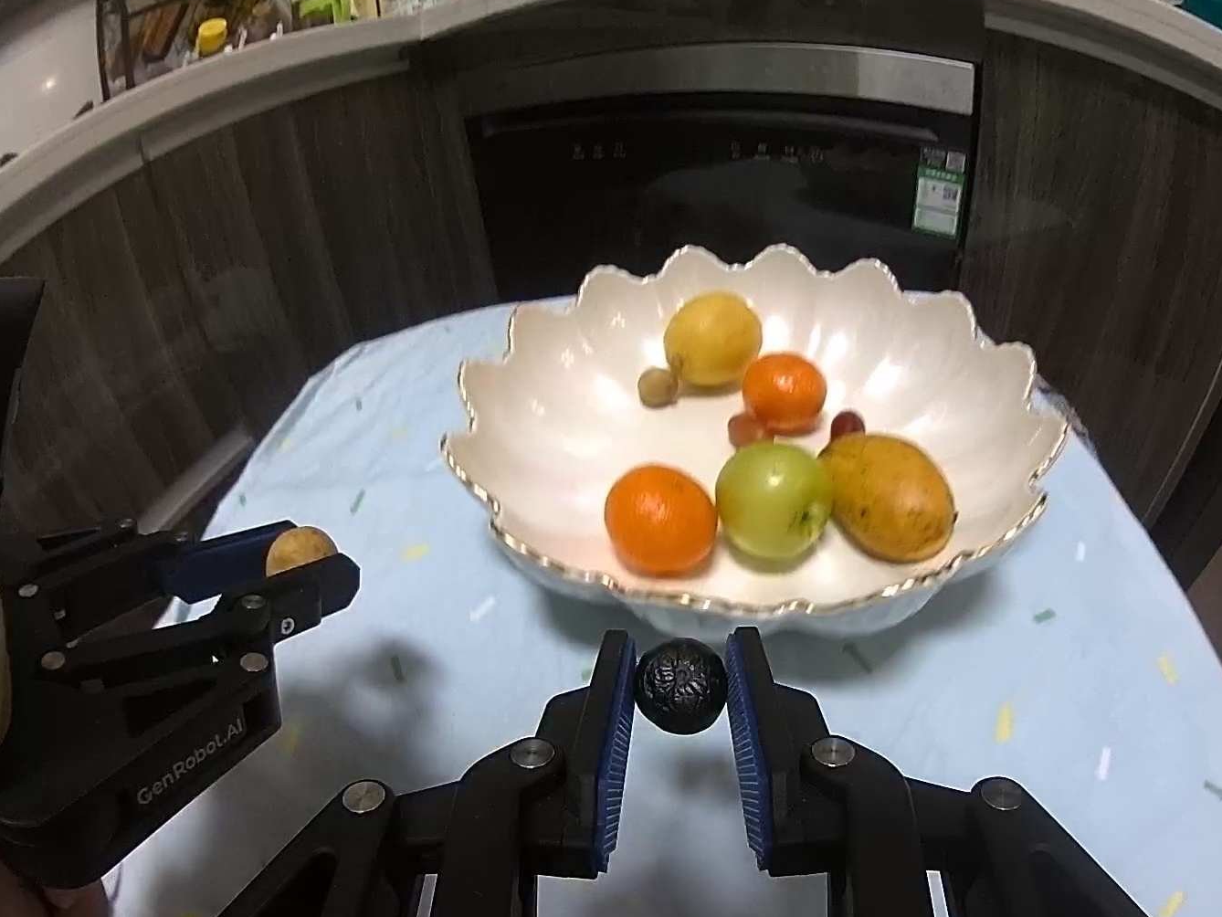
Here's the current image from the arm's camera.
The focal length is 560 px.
Before I do anything, I need to know how wide the lemon is. (in centimeters) -> 5.6 centimeters.
Estimate the real-world distance between the light blue patterned cloth at (1080, 673) and the white scalloped bowl at (542, 416). (in centimeters) -> 28.6 centimeters.
which is deeper the light blue patterned cloth or the built-in oven -> The built-in oven.
closer one? the lemon / the green apple -> The green apple.
Which lies at the greater depth: the white scalloped bowl or the mango? -> The white scalloped bowl.
